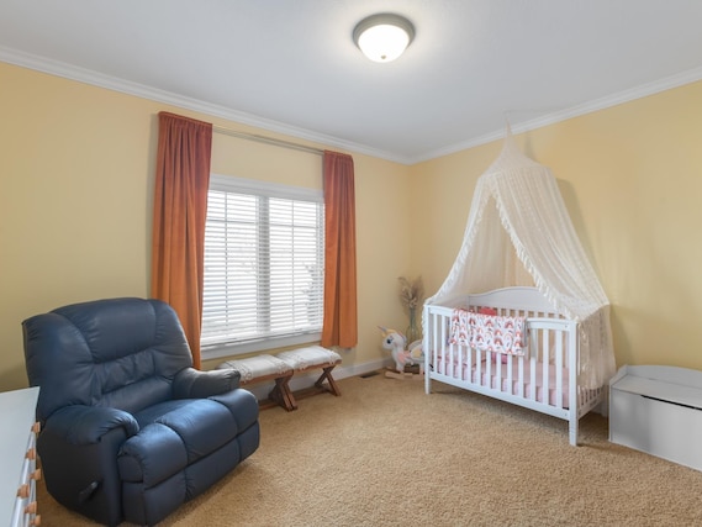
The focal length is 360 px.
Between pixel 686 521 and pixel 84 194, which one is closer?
pixel 686 521

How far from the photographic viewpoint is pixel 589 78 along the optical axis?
2618mm

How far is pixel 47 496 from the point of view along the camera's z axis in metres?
2.10

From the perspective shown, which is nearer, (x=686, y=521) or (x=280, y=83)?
(x=686, y=521)

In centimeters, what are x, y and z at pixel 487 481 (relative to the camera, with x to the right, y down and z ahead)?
(82, 131, 213)

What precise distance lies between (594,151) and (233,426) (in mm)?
3523

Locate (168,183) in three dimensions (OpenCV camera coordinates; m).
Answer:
(-1.44, -0.64, 2.91)

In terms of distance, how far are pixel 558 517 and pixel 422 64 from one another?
2794mm

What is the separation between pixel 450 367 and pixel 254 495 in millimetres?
1927

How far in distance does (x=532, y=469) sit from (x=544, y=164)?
2.60 metres

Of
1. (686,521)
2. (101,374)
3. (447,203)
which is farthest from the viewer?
(447,203)

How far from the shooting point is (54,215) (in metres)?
2.58

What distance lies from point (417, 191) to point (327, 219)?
4.78 ft

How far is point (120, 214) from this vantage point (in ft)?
9.26

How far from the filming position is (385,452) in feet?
8.16

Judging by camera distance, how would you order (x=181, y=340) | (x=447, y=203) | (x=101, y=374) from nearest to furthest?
(x=101, y=374) < (x=181, y=340) < (x=447, y=203)

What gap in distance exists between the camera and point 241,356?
3379 mm

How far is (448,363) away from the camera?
3297mm

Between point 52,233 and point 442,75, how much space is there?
2970 millimetres

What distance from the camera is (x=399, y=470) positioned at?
7.43ft

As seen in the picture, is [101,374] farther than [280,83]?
No

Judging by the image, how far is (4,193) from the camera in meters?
2.42

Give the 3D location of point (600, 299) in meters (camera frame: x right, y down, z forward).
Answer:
(2.04, 0.29, 2.87)
